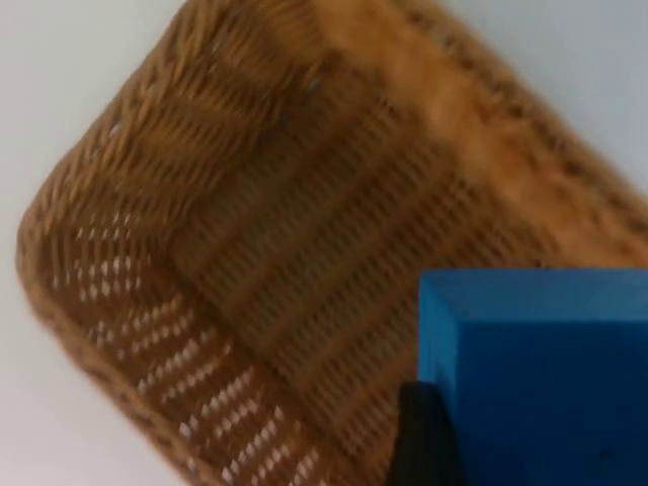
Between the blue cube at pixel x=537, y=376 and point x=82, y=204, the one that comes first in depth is the blue cube at pixel x=537, y=376.
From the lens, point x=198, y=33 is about 22.8 cm away.
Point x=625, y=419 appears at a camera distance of 9.7 cm.
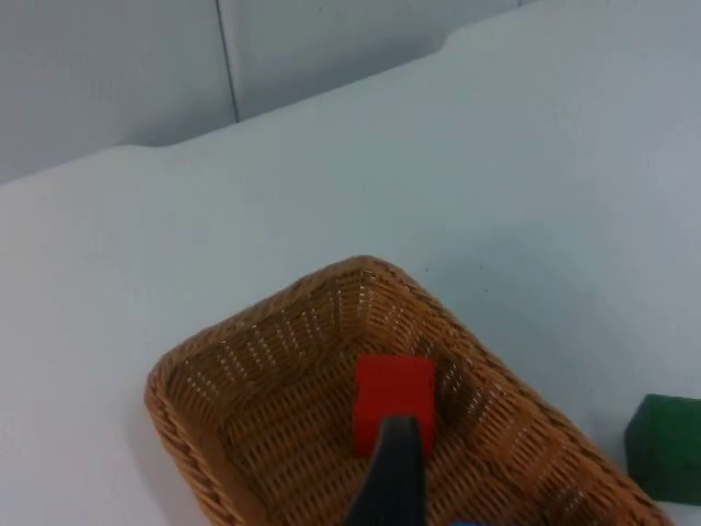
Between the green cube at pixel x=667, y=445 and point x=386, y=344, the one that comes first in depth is the green cube at pixel x=667, y=445.
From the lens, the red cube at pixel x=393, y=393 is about 41.9 cm away.
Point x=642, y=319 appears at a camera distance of 53.3 cm.
